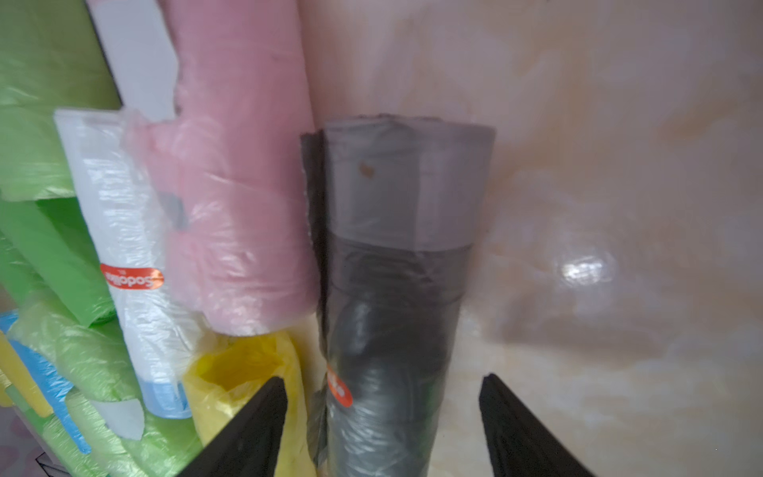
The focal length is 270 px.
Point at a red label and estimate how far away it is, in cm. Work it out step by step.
Location: (337, 388)
Opposite edges: (327, 373), (350, 405)
Apparent span = sqrt((350 - 327)**2 + (405 - 373)**2) = 39 px
Physical span ~ 1.3 cm
Distance from the camera = focal length * physical span / apparent span = 270 * 1.3 / 39 = 9.0 cm
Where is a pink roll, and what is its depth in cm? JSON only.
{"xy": [221, 158], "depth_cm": 6.8}
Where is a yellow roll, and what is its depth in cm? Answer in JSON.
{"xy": [229, 375], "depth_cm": 12.4}
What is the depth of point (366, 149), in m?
0.061
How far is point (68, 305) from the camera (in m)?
0.138
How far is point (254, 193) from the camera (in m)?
0.073
